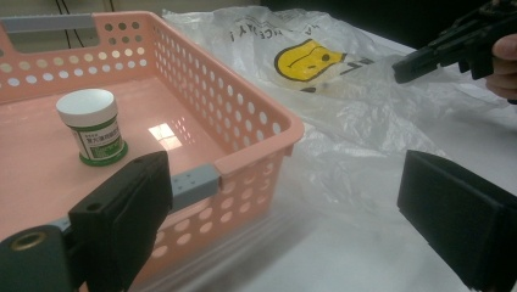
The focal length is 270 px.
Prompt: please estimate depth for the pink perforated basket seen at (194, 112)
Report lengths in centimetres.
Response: About 28.9 cm from the camera.

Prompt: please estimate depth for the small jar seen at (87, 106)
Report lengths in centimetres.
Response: About 20.2 cm from the camera.

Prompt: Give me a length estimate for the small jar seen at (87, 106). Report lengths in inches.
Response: Approximately 2.5 in.

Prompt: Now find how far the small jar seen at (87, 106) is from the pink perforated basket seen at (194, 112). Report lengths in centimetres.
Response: Estimated: 10.7 cm.

